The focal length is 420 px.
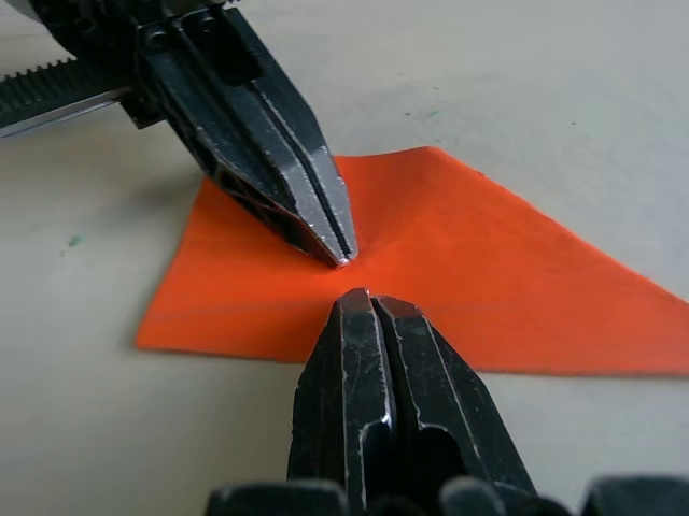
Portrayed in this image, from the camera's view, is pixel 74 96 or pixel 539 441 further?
pixel 74 96

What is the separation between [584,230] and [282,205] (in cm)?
8.3

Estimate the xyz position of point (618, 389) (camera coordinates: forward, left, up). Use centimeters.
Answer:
(8.9, -5.8, -2.9)

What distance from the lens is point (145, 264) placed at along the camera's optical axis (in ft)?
0.386

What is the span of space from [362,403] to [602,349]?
6.4 cm

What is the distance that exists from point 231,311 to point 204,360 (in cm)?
1.4

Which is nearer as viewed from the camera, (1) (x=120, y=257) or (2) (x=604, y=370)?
(2) (x=604, y=370)

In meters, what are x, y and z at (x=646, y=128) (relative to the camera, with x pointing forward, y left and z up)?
(0.151, -0.109, 0.046)

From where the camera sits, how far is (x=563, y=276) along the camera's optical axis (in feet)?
0.348

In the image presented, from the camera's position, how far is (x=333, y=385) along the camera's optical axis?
0.211 feet

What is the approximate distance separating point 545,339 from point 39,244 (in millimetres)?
144

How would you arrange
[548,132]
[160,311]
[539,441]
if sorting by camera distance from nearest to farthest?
[539,441] < [160,311] < [548,132]

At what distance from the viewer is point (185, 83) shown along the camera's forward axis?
10.8 centimetres

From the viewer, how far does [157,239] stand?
124mm

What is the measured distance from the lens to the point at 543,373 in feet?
0.300

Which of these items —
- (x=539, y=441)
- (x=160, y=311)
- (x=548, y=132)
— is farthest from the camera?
(x=548, y=132)

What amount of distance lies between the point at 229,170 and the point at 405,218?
0.165 ft

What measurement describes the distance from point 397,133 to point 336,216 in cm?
6.0

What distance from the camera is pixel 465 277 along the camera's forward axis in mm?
109

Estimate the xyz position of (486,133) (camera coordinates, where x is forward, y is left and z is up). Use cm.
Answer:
(14.9, -5.0, 4.3)

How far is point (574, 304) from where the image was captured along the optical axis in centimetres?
10.1

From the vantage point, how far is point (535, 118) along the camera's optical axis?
15.6 cm
